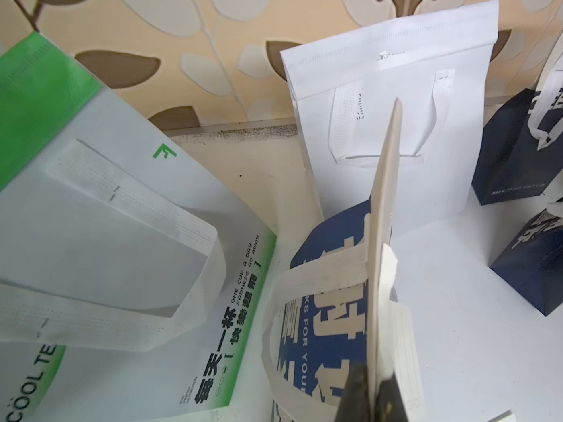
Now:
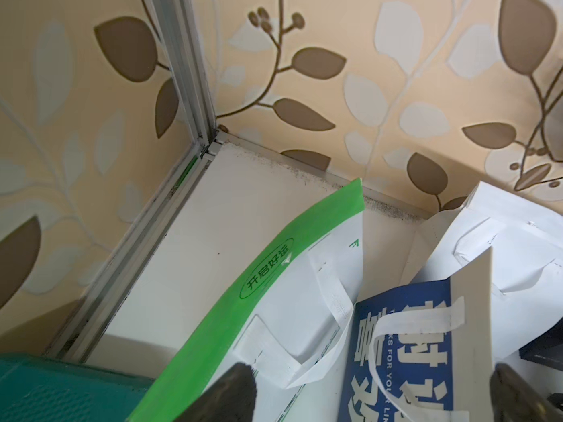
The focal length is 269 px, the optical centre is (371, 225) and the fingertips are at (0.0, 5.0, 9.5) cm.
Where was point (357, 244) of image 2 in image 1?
[171, 152]
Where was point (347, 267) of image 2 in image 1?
[182, 189]
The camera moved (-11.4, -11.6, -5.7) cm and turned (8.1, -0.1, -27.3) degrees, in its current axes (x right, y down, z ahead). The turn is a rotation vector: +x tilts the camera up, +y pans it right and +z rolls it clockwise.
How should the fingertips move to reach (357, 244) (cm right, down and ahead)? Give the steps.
In image 1: (171, 152)
Lens distortion: small
Corrected for the turn = (171, 152) rotated by (-8.1, 0.1, 27.3) degrees = (226, 112)
Disparity in y = 112 − 244 = -132 px
Pixels from centre = 112 − 225 = -113 px
Depth = (focal length × move down − pixels from centre × move ahead) / disparity = (269 × (-11.6) − (-113) × (-5.7)) / (-132) = (-3120.4 − 644.1) / (-132) = -3764.5 / (-132) = 28.5 cm
Right of the camera ≈ -1.6 cm
Down from the camera ≈ 1.9 cm
From the fingertips = (right, down, depth) − fingertips = (-1.6, 1.9, 28.5) − (0.0, 5.0, 9.5) = (-1.6, -3.1, 19.0) cm
Is that point where the fingertips would close? no
